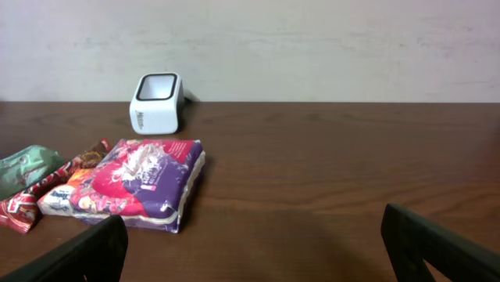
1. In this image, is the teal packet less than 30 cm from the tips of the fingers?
no
